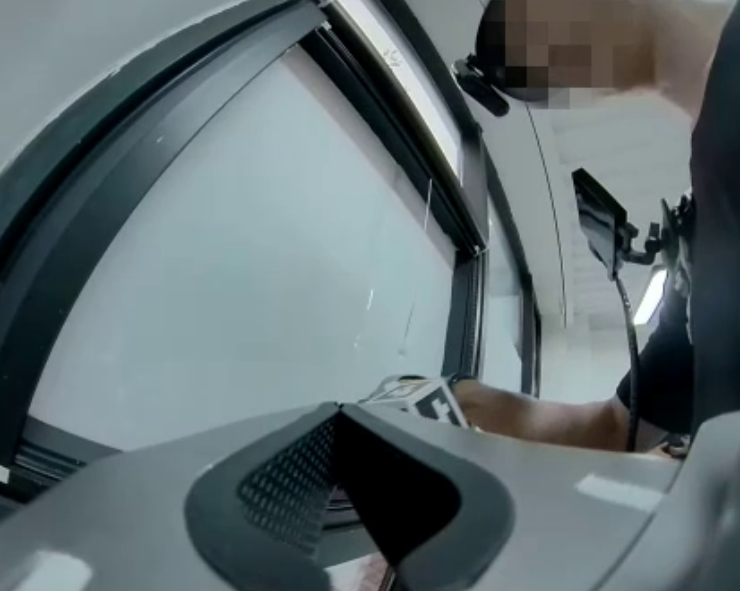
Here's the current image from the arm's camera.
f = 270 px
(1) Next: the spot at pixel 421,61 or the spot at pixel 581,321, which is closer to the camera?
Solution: The nearer one is the spot at pixel 421,61.
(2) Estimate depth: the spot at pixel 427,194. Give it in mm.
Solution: 726 mm from the camera.
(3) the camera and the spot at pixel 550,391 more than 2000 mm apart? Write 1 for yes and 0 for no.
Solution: 1
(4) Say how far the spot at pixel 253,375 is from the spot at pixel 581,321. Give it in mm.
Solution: That's roughly 3961 mm.
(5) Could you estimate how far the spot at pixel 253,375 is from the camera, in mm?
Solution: 320 mm.
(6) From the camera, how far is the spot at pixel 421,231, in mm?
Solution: About 737 mm.
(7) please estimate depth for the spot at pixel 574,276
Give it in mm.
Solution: I'd say 2498 mm.
